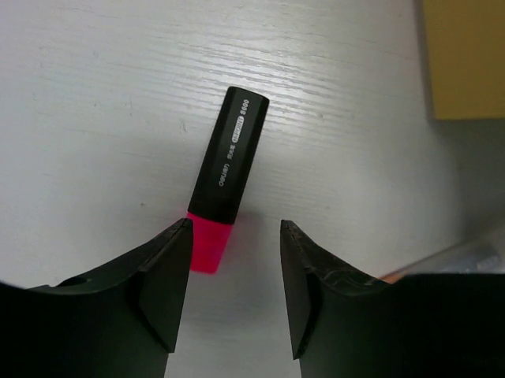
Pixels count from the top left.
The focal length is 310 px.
- How much further along its pointing direction must the tool tip go to reach the level of the pink marker at pixel 219,187?
1. 0.016 m
2. 0.028 m
- 2
- Could you estimate how far the pink cap at pixel 211,235 is from the fingertips of the gripper?
1. 0.030 m
2. 0.004 m
3. 0.016 m
4. 0.008 m
- 1
- How far left or right of the fingertips is the pink marker at pixel 219,187?
- 0.010 m left
